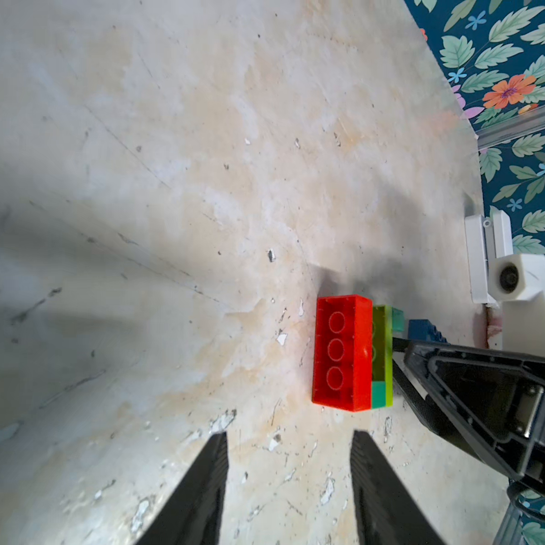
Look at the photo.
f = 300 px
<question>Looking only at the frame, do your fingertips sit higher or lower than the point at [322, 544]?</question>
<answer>higher</answer>
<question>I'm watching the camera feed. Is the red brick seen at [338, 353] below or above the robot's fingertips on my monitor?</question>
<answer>above</answer>
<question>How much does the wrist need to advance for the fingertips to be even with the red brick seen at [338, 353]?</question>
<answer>roughly 0.083 m</answer>
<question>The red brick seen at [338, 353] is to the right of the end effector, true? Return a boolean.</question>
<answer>true</answer>
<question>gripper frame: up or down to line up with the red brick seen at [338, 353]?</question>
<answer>down</answer>
